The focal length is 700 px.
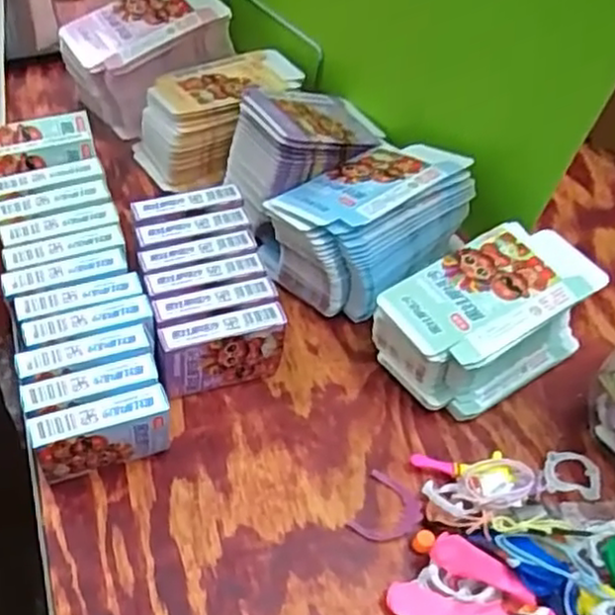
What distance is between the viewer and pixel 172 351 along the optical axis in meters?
0.48

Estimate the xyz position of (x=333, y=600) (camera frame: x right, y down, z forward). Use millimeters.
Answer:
(17, 195, 453)

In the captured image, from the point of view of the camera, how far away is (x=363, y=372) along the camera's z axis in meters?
0.57

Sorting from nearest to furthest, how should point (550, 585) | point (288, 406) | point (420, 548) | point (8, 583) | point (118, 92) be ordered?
point (550, 585)
point (420, 548)
point (288, 406)
point (118, 92)
point (8, 583)

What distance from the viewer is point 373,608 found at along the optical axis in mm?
454

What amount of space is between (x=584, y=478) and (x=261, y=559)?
24.7cm

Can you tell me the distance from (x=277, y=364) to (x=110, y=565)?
19.5cm

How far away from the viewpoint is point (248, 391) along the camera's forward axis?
1.791ft

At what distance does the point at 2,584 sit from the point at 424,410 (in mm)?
660

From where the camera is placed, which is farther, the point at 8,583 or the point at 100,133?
the point at 8,583

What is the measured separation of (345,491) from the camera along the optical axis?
504 mm

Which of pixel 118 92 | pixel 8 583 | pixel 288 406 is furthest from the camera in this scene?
pixel 8 583

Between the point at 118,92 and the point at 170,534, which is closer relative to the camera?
the point at 170,534

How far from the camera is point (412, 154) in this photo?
0.63 metres

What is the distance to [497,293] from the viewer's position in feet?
1.80

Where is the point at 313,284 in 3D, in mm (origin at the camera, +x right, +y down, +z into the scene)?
(3, -17, 586)

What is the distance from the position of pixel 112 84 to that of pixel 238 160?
0.568 feet

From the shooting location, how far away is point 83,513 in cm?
45.9

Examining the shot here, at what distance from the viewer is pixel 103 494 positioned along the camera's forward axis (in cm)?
47.2

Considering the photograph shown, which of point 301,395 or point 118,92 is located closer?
point 301,395

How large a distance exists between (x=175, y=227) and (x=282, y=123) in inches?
4.88

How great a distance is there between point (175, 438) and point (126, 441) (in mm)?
60

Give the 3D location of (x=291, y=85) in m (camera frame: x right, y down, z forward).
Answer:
(-0.020, -0.201, 0.687)
